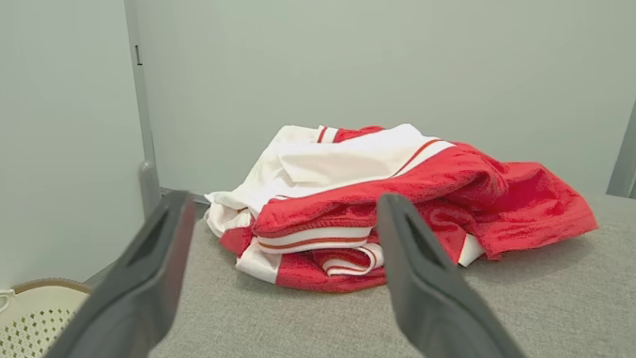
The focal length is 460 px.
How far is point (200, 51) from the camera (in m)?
0.993
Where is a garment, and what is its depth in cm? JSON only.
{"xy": [294, 220], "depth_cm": 33.0}
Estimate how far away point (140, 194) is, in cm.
92.5
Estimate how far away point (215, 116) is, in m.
1.042
